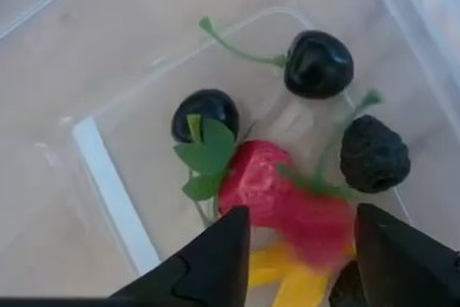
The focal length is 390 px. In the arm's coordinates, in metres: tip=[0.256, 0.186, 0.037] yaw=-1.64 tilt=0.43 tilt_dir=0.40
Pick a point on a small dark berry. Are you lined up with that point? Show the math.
Small dark berry: at (374, 161)
Going straight down, the gripper lands at: (305, 214)
Offset right in the image ≈ 0.023 m
Offset up in the image ≈ 0.019 m
Image right, in the arm's axes = (cos(yaw), sin(yaw)) = (cos(-1.64), sin(-1.64)) = (-0.069, -0.998)
Image up, in the arm's axes = (-sin(yaw), cos(yaw)) = (0.998, -0.069)
Move = offset right × image right + offset up × image up = 0.023 × (-0.069, -0.998) + 0.019 × (0.998, -0.069) = (0.017, -0.024) m
New position = tip + move = (0.256, 0.186) + (0.017, -0.024) = (0.273, 0.162) m
Length of the move = √(0.017² + (-0.024)²) = 0.029 m
Lined up (within 0.02 m)? 0.029 ≥ 0.02, so no
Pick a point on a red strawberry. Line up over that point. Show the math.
Red strawberry: at (254, 188)
Going straight down, the gripper lands at: (305, 214)
Offset right in the image ≈ -0.018 m
Offset up in the image ≈ 0.009 m
Image right, in the arm's axes = (cos(yaw), sin(yaw)) = (cos(-1.64), sin(-1.64)) = (-0.069, -0.998)
Image up, in the arm's axes = (-sin(yaw), cos(yaw)) = (0.998, -0.069)
Move = offset right × image right + offset up × image up = -0.018 × (-0.069, -0.998) + 0.009 × (0.998, -0.069) = (0.010, 0.017) m
New position = tip + move = (0.256, 0.186) + (0.010, 0.017) = (0.266, 0.203) m
Length of the move = √(0.010² + 0.017²) = 0.01972 m
Lined up before the move (within 0.02 m)? 0.01972 < 0.02, so yes
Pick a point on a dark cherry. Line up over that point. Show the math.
Dark cherry: at (210, 102)
Going straight down, the gripper lands at: (305, 214)
Offset right in the image ≈ -0.035 m
Offset up in the image ≈ 0.041 m
Image right, in the arm's axes = (cos(yaw), sin(yaw)) = (cos(-1.64), sin(-1.64)) = (-0.069, -0.998)
Image up, in the arm's axes = (-sin(yaw), cos(yaw)) = (0.998, -0.069)
Move = offset right × image right + offset up × image up = -0.035 × (-0.069, -0.998) + 0.041 × (0.998, -0.069) = (0.043, 0.032) m
New position = tip + move = (0.256, 0.186) + (0.043, 0.032) = (0.299, 0.218) m
Length of the move = √(0.043² + 0.032²) = 0.054 m
Lined up before the move (within 0.02 m)? 0.054 ≥ 0.02, so no
